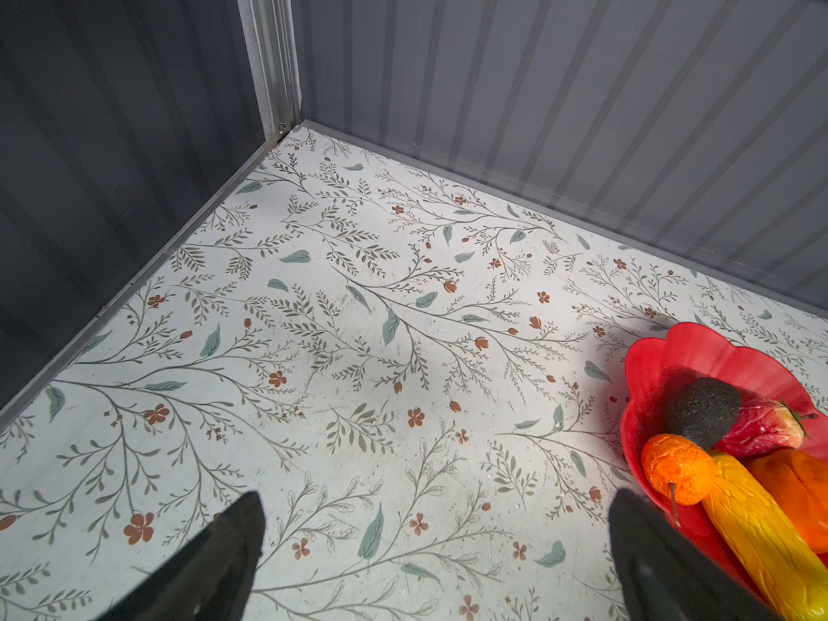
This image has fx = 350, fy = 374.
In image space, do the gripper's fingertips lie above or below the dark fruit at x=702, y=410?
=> below
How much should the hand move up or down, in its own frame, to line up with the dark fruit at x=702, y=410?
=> down 13.5 cm
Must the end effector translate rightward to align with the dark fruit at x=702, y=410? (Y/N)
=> Y
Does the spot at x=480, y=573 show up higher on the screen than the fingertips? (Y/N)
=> N
